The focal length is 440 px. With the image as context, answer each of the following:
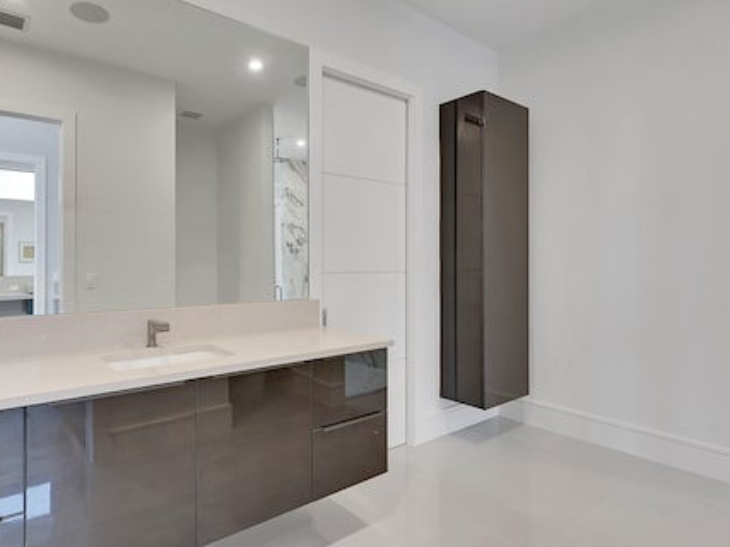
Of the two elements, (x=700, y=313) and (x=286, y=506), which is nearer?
(x=286, y=506)

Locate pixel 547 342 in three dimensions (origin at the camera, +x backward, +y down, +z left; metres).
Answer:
(-3.64, 0.51, -1.33)

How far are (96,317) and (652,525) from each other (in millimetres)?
2743

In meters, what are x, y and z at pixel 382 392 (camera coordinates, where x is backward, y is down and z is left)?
(-2.09, 0.54, -0.05)

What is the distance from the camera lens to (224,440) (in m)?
1.50

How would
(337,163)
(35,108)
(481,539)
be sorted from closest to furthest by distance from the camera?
(35,108), (481,539), (337,163)

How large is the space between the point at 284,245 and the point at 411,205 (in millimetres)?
1077

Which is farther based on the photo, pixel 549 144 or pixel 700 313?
pixel 549 144

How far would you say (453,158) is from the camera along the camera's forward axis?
3246mm

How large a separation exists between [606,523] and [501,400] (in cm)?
104

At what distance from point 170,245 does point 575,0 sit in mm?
3133

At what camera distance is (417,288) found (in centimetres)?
316

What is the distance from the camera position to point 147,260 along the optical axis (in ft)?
6.06

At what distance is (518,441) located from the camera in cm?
339

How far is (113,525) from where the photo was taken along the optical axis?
4.05 ft

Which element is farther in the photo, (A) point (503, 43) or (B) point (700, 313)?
(A) point (503, 43)

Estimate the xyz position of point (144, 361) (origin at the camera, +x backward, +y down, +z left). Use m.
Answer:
(-1.72, 0.37, 0.93)

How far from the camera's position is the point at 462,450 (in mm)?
3158

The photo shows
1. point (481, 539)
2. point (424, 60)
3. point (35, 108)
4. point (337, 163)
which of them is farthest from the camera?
point (424, 60)

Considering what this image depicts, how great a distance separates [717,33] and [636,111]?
53 cm

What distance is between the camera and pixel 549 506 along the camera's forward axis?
8.17ft

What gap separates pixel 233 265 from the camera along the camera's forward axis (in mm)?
2159

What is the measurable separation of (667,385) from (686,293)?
0.59 m
